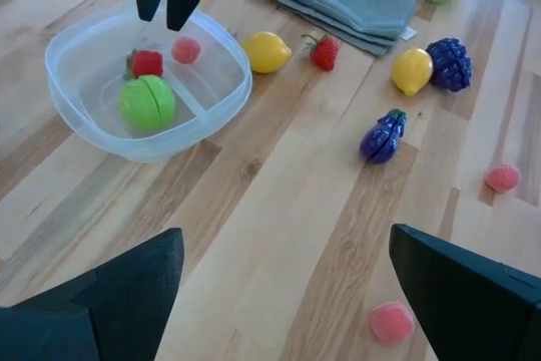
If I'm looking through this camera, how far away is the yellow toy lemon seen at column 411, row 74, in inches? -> It's 14.4 in away.
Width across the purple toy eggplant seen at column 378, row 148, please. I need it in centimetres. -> About 2.9 cm across.
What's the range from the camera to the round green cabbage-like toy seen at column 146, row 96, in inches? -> Around 11.3 in.
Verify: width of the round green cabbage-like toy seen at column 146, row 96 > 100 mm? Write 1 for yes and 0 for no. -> 0
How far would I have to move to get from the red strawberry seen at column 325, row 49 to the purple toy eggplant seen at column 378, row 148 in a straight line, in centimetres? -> Around 14.1 cm.
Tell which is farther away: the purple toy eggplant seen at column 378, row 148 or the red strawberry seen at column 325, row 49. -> The more distant is the red strawberry.
